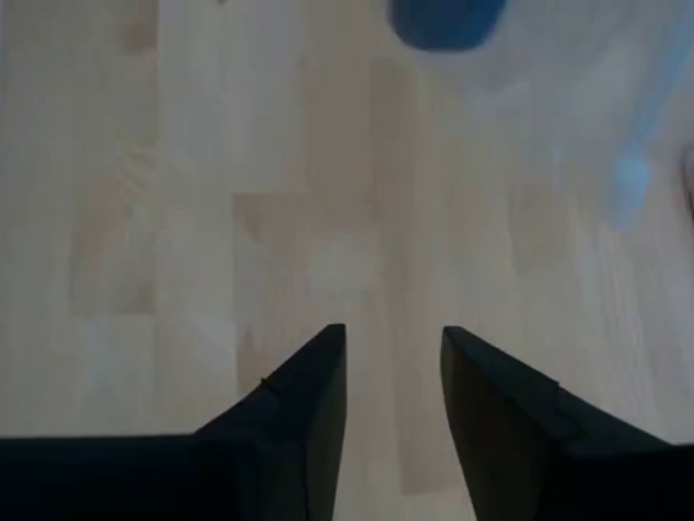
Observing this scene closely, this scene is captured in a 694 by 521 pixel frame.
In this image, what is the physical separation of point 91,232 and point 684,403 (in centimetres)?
37.7

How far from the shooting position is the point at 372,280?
27.9 cm

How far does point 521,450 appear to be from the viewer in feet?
0.218

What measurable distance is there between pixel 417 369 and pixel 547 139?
184mm

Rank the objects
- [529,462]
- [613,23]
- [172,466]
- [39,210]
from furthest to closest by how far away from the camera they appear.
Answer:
[613,23] → [39,210] → [529,462] → [172,466]

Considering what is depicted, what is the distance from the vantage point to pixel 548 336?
0.957 ft

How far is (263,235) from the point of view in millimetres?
273

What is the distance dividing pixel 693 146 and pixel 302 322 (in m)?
0.317

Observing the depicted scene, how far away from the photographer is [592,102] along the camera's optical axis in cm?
33.6

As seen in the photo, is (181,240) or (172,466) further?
(181,240)

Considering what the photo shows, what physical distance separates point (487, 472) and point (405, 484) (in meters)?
0.199

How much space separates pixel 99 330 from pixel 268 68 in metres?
0.184

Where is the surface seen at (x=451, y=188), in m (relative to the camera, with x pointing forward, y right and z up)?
(0.301, 0.067, 0.046)

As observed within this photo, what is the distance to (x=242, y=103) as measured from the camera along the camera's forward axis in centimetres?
28.7

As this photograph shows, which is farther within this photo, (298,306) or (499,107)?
(499,107)

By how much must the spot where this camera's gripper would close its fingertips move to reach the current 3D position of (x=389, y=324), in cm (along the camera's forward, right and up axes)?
(16.6, 1.4, -1.9)

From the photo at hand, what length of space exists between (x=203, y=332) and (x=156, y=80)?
0.502 ft

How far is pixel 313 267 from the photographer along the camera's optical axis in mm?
274

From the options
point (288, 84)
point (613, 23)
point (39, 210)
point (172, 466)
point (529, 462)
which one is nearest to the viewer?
point (172, 466)

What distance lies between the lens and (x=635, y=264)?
0.314 meters

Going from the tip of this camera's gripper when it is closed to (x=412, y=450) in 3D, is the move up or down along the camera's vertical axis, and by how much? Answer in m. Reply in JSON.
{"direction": "down", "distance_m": 0.088}

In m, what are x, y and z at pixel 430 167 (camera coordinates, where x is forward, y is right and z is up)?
(0.302, 0.053, 0.060)

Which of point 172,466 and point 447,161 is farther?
point 447,161

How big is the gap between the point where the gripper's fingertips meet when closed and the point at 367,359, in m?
0.164

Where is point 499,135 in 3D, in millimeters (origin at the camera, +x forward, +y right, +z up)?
(316, 103, 85)

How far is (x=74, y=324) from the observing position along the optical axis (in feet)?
0.799

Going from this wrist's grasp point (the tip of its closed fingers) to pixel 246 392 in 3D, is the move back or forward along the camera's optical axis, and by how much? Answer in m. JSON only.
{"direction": "forward", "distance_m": 0.143}
